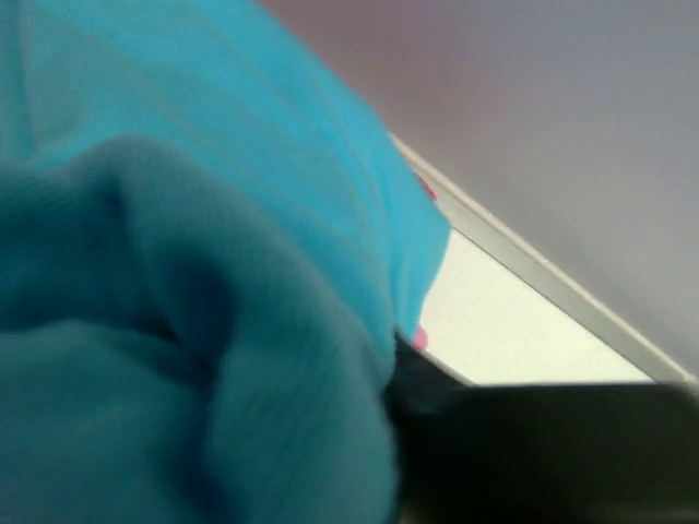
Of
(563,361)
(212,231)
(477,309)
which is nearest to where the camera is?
(212,231)

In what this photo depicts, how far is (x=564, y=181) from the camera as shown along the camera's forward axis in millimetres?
276

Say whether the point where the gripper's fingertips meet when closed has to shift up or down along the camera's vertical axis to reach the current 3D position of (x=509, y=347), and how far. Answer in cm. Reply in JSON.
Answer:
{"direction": "down", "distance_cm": 4.3}

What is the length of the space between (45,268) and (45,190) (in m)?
0.02

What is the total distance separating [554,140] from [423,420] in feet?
0.79

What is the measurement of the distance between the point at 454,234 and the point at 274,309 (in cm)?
25.0

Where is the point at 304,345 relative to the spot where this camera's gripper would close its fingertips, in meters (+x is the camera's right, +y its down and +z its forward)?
(-0.002, -0.003, -0.078)

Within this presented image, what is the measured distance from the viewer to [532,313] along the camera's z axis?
33.3cm

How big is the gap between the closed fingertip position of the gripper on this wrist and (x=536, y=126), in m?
0.18

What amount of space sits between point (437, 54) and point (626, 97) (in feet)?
0.33

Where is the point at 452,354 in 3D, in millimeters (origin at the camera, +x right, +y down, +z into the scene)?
(27, 23, 117)

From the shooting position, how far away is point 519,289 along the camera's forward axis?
330mm

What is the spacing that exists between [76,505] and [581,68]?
0.25 meters

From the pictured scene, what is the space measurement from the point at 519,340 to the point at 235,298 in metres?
0.29

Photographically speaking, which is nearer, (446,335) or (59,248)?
(59,248)

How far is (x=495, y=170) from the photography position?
11.38 inches

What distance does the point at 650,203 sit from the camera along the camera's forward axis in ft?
0.89

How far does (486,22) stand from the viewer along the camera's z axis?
203mm

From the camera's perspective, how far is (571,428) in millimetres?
53

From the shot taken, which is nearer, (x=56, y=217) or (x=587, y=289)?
(x=56, y=217)

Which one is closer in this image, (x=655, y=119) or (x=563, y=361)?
(x=655, y=119)

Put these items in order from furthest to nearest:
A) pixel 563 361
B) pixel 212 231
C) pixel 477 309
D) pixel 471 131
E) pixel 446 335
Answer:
1. pixel 563 361
2. pixel 477 309
3. pixel 471 131
4. pixel 446 335
5. pixel 212 231

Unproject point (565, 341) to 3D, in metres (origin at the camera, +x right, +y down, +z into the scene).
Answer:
(0.174, 0.060, 0.348)

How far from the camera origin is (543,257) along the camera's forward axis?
1.147 ft

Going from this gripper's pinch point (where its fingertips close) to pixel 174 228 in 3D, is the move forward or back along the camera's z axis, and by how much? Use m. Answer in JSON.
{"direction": "back", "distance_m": 0.064}

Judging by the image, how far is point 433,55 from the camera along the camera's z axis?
0.23 metres

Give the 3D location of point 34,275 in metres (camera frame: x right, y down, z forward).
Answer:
(-0.069, 0.002, 0.092)
